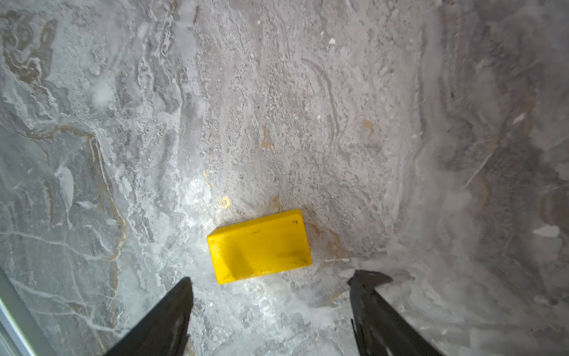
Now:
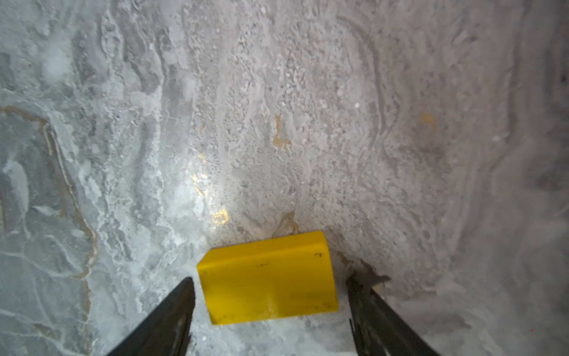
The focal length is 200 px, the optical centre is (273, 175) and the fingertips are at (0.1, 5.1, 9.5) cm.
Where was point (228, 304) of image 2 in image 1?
[230, 265]
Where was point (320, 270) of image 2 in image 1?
[297, 233]
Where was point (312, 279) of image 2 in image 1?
[291, 240]
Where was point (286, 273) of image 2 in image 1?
[272, 237]
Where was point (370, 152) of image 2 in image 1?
[330, 149]
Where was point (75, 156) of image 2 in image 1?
[112, 161]
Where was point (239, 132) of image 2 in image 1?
[237, 138]
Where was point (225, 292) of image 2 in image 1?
[228, 256]
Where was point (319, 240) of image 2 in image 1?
[295, 212]
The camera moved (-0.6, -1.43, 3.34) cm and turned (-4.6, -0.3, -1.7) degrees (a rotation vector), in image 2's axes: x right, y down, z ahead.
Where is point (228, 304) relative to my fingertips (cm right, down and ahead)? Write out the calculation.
Same point in image 1: (230, 265)
Lens distortion: small
Corrected for the turn = (230, 265) rotated by (4.6, 0.3, 1.7) degrees = (230, 245)
Disparity in y = 245 - 304 = -59 px
Pixels from centre = 245 - 175 = 70 px
Depth = (focal length · move down - pixels from centre · move ahead) / disparity = (200 · (-1.43) - 70 · 3.34) / (-59) = (-286 - 233.8) / (-59) = -519.8 / (-59) = 8.8 cm
Right of the camera ≈ -2.0 cm
Down from the camera ≈ 5.3 cm
From the fingertips = (right, down, depth) - fingertips = (-2.0, 5.3, 8.8) - (0.1, 5.1, 9.5) = (-2.1, 0.2, -0.7) cm
Between the fingers? maybe
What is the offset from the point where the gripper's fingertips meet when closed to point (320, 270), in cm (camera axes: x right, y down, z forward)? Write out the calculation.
Same point in image 1: (297, 233)
Lens distortion: small
Corrected for the turn = (297, 233) rotated by (4.6, 0.3, 1.7) degrees = (296, 217)
Disparity in y = 217 - 270 = -53 px
Pixels from centre = 217 - 175 = 42 px
Depth = (focal length · move down - pixels from centre · move ahead) / disparity = (200 · (-1.43) - 42 · 3.34) / (-53) = (-286 - 140.28) / (-53) = -426.28 / (-53) = 8.0 cm
Right of the camera ≈ 1.9 cm
Down from the camera ≈ 3.6 cm
From the fingertips = (right, down, depth) - fingertips = (1.9, 3.6, 8.0) - (0.1, 5.1, 9.5) = (1.8, -1.5, -1.5) cm
Between the fingers? no
